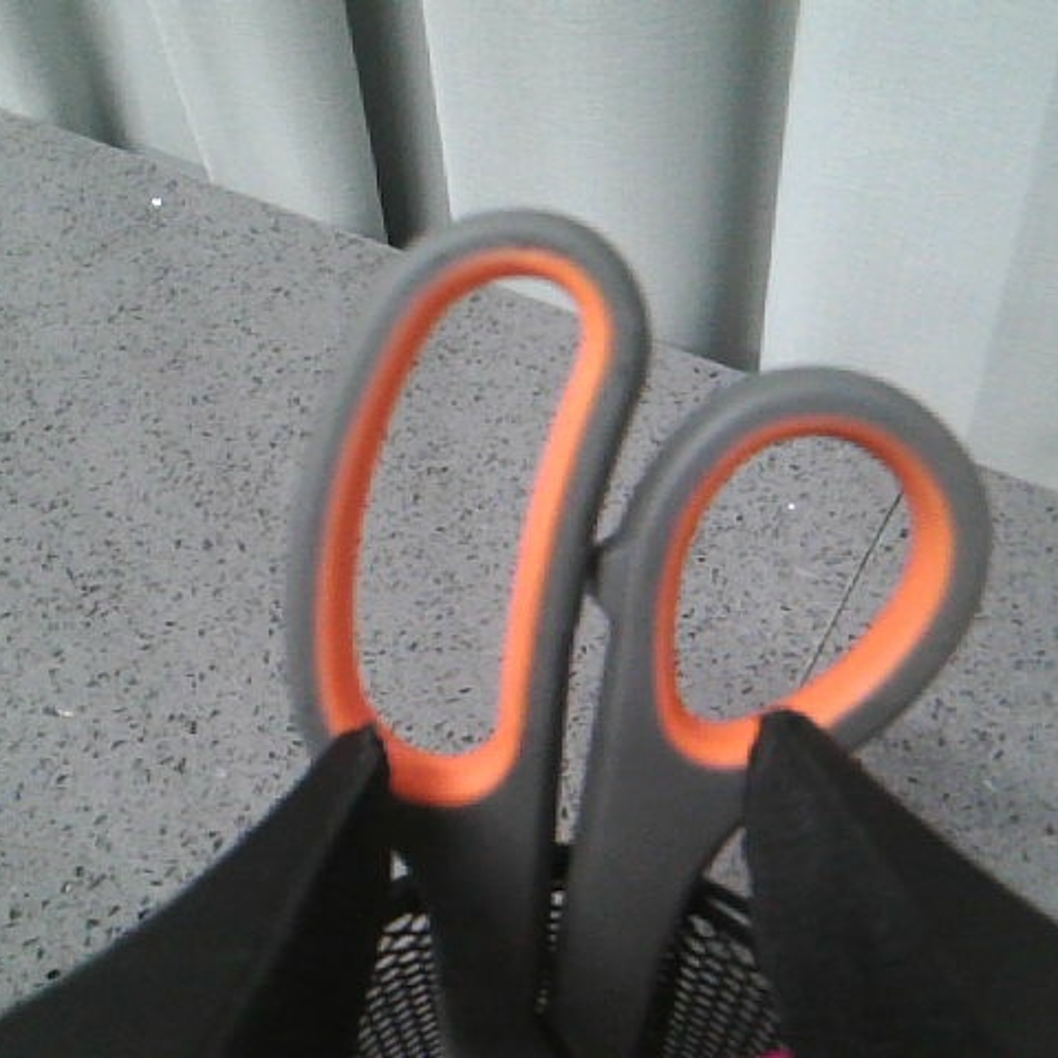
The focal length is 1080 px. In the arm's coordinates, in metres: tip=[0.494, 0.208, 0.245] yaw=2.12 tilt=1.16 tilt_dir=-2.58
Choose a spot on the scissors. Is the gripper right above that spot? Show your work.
Scissors: pixel (664, 783)
Where the gripper would land: (587, 865)
Error right in the image ≈ 0.010 m
Error up in the image ≈ 0.005 m
Image right, in the arm's axes = (cos(yaw), sin(yaw)) = (cos(2.12), sin(2.12)) = (-0.522, 0.853)
Image up, in the arm's axes = (-sin(yaw), cos(yaw)) = (-0.853, -0.522)
Move = error right × image right + error up × image up = 0.010 × (-0.522, 0.853) + 0.005 × (-0.853, -0.522) = (-0.009, 0.006) m
Target = tip + move = (0.494, 0.208) + (-0.009, 0.006) = (0.485, 0.214) m
Length of the move = √((-0.009)² + 0.006²) = 0.011 m
Lined up (within 0.02 m)? 0.011 < 0.02, so yes
